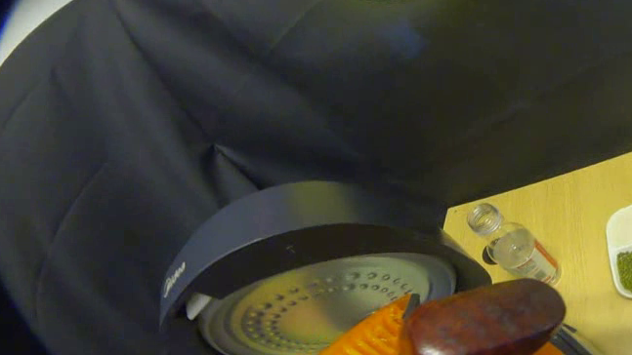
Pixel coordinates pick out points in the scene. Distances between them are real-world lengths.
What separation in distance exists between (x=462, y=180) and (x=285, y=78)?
43.3 cm

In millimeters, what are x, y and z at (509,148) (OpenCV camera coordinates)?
(339, -59, 477)

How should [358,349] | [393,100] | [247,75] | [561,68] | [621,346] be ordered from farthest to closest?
[247,75] > [393,100] > [561,68] > [621,346] > [358,349]

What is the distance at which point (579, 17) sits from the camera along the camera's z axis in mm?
259

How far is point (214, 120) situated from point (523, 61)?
2.409 ft

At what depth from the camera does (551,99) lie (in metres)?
0.37

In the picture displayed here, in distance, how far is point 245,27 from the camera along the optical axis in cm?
56.5

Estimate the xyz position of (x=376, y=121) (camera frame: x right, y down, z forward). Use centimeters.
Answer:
(11.2, -12.0, 57.6)

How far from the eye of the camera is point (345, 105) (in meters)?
0.58

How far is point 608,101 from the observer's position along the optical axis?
311 millimetres

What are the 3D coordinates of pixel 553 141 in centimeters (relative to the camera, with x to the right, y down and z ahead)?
(39.8, -7.0, 41.8)

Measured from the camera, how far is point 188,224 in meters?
0.73

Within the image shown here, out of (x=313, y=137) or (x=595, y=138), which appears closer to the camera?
(x=595, y=138)

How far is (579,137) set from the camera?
381 millimetres

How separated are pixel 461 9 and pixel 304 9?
269 mm

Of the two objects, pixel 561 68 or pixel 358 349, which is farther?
pixel 561 68

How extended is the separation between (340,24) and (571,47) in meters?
0.37

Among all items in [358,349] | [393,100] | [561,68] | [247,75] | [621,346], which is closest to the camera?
[358,349]

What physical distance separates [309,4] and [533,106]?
43.3cm

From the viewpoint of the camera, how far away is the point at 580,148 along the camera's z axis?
394mm

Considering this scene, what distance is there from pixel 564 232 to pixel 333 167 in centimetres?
50.4

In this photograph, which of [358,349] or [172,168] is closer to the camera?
[358,349]

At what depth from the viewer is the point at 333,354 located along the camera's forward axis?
0.10m
